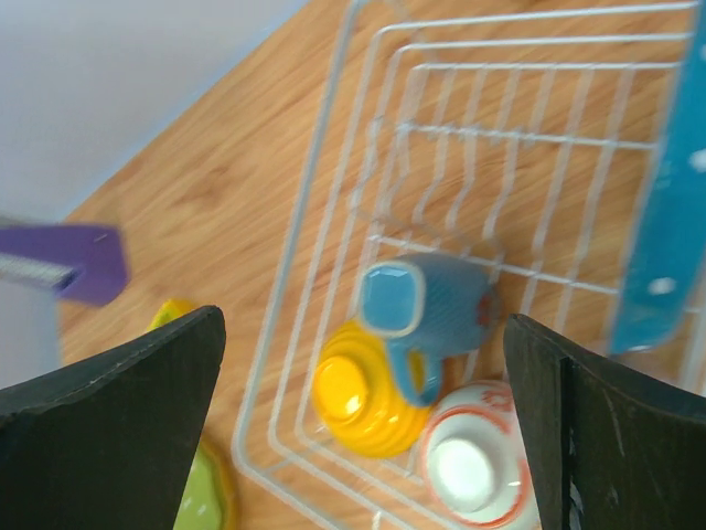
For alignment with the cup near (x=428, y=309), what lateral step should the arm take?
0.036 m right.
With 0.039 m more along my pointing direction, would I still be short of the cup near (x=428, y=309)?
Yes.
